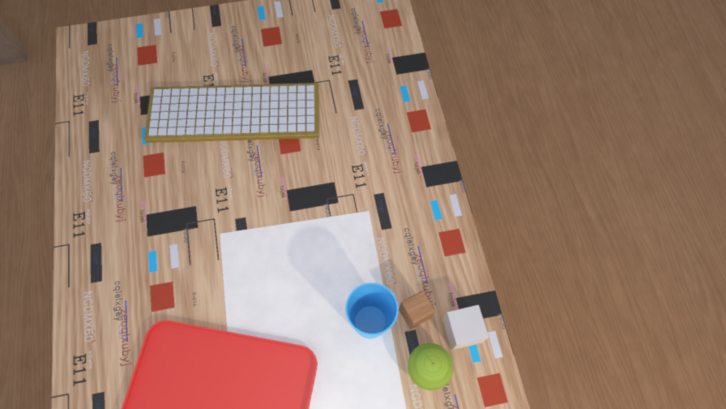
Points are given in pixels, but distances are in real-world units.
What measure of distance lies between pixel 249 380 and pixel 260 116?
0.528 metres

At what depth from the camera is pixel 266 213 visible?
3.656 ft

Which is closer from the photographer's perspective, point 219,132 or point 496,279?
point 219,132

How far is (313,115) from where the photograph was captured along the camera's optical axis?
1186 millimetres

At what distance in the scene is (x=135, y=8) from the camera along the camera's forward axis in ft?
7.329

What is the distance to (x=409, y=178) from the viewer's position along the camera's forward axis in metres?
1.148

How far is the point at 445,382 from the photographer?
3.099 ft

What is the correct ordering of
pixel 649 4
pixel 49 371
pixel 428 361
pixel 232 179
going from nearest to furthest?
pixel 428 361 < pixel 232 179 < pixel 49 371 < pixel 649 4

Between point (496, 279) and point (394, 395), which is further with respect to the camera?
point (496, 279)

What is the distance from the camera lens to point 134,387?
98.0cm

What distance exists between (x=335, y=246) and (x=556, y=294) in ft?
3.302

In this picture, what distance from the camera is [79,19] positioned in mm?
2210

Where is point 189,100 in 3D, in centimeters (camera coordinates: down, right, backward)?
(-22.0, -36.6, -119.3)

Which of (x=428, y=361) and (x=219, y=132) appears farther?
(x=219, y=132)

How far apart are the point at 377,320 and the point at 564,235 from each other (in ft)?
3.536

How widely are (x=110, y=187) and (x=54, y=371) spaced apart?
35.7 cm

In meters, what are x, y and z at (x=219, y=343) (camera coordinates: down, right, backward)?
(0.248, -0.257, -1.011)

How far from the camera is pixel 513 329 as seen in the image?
1763 millimetres

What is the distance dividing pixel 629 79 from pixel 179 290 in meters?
1.841

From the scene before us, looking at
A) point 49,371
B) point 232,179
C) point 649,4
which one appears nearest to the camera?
point 232,179

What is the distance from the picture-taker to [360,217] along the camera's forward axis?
3.647 ft

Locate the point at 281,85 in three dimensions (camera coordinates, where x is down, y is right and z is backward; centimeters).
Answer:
(-25.5, -17.5, -121.4)

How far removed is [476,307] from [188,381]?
0.518 meters
